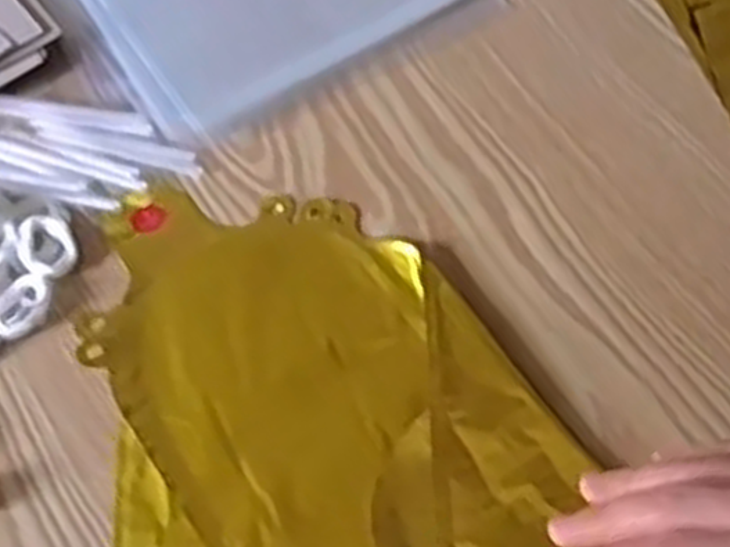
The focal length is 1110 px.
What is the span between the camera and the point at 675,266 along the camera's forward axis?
47.4 centimetres

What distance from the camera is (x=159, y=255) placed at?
1.717 ft

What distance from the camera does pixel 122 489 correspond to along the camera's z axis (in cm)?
47.4

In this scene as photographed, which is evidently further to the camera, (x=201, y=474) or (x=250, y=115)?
(x=250, y=115)

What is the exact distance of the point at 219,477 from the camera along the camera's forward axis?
1.526 feet

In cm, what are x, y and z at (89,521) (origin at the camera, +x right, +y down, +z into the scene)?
(-10.6, 9.9, 47.1)

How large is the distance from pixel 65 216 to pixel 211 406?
0.390 feet

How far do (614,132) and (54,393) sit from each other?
0.271 metres

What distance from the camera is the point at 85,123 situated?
1.854 ft

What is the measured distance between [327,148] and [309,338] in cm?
10.1

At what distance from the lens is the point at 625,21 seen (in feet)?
1.789

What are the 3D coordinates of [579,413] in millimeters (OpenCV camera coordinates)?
(89, 57, 449)

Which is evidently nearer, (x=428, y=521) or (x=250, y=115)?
(x=428, y=521)

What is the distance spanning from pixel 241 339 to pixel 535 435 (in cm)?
13.5

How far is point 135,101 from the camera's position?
568 millimetres

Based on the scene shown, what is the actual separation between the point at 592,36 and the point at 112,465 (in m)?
0.297

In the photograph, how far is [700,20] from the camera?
0.528m

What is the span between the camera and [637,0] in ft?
1.804

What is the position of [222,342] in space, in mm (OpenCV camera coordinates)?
(-58, 30, 496)
